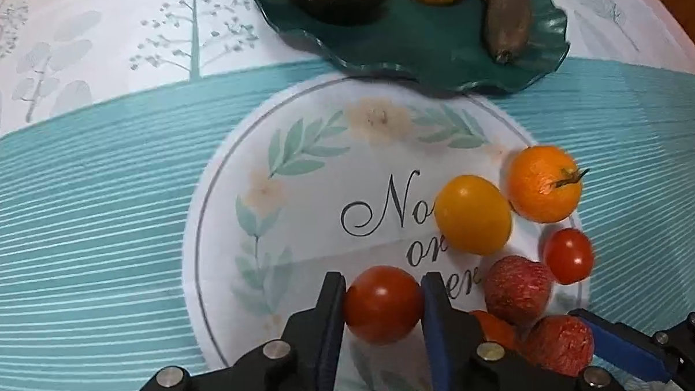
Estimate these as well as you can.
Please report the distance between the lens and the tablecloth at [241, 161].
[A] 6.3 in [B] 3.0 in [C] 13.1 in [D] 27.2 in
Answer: A
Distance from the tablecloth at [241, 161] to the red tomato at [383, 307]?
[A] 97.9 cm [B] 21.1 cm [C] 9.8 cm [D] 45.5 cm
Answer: C
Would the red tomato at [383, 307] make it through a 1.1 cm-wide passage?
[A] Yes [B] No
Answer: B
